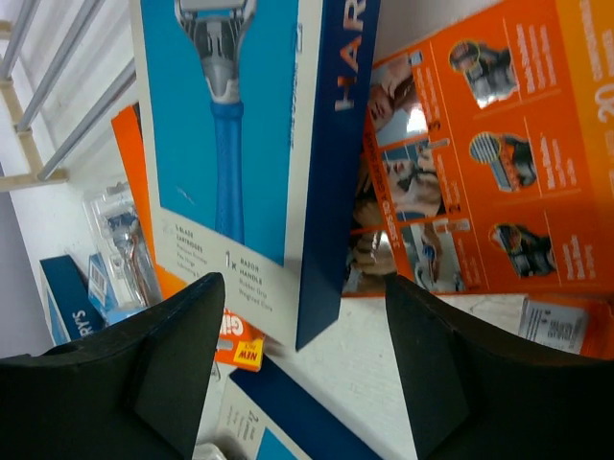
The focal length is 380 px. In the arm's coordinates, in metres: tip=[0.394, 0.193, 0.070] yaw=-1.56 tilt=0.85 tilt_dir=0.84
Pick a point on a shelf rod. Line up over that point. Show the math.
Shelf rod: at (125, 80)
Spot straight below the gripper: (311, 269)
Offset right in the picture ≈ -0.185 m
Offset up in the picture ≈ 0.077 m
Picture right, in the arm's axes = (cos(yaw), sin(yaw)) = (cos(-1.56), sin(-1.56)) = (0.011, -1.000)
Picture up, in the arm's axes = (-sin(yaw), cos(yaw)) = (1.000, 0.011)
Move = offset right × picture right + offset up × picture up = -0.185 × (0.011, -1.000) + 0.077 × (1.000, 0.011) = (0.075, 0.186) m
Goal = tip + move = (0.394, 0.193) + (0.075, 0.186) = (0.469, 0.379) m
Distance to move = √(0.075² + 0.186²) = 0.201 m
Already lined up (within 0.02 m)? 0.201 ≥ 0.02, so no
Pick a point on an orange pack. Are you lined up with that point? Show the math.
Orange pack: at (484, 191)
Spot straight below the gripper: (311, 269)
Offset right in the picture ≈ 0.054 m
Offset up in the picture ≈ 0.036 m
Picture right, in the arm's axes = (cos(yaw), sin(yaw)) = (cos(-1.56), sin(-1.56)) = (0.011, -1.000)
Picture up, in the arm's axes = (-sin(yaw), cos(yaw)) = (1.000, 0.011)
Move = offset right × picture right + offset up × picture up = 0.054 × (0.011, -1.000) + 0.036 × (1.000, 0.011) = (0.037, -0.054) m
Goal = tip + move = (0.394, 0.193) + (0.037, -0.054) = (0.431, 0.139) m
Distance to move = √(0.037² + (-0.054)²) = 0.065 m
Lined up (within 0.02 m)? 0.065 ≥ 0.02, so no
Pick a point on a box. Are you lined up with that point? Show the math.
Box: at (256, 215)
Spot straight below the gripper: (311, 269)
Offset right in the picture ≈ -0.026 m
Offset up in the picture ≈ 0.019 m
Picture right, in the arm's axes = (cos(yaw), sin(yaw)) = (cos(-1.56), sin(-1.56)) = (0.011, -1.000)
Picture up, in the arm's axes = (-sin(yaw), cos(yaw)) = (1.000, 0.011)
Move = offset right × picture right + offset up × picture up = -0.026 × (0.011, -1.000) + 0.019 × (1.000, 0.011) = (0.019, 0.026) m
Goal = tip + move = (0.394, 0.193) + (0.019, 0.026) = (0.413, 0.219) m
Distance to move = √(0.019² + 0.026²) = 0.032 m
Lined up (within 0.02 m)? 0.032 ≥ 0.02, so no
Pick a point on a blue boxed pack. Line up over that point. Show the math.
Blue boxed pack: at (71, 316)
Spot straight below the gripper: (311, 269)
Offset right in the picture ≈ -0.352 m
Offset up in the picture ≈ -0.172 m
Picture right, in the arm's axes = (cos(yaw), sin(yaw)) = (cos(-1.56), sin(-1.56)) = (0.011, -1.000)
Picture up, in the arm's axes = (-sin(yaw), cos(yaw)) = (1.000, 0.011)
Move = offset right × picture right + offset up × picture up = -0.352 × (0.011, -1.000) + (-0.172) × (1.000, 0.011) = (-0.176, 0.350) m
Goal = tip + move = (0.394, 0.193) + (-0.176, 0.350) = (0.218, 0.543) m
Distance to move = √((-0.176)² + 0.350²) = 0.392 m
Already lined up (within 0.02 m)? 0.392 ≥ 0.02, so no
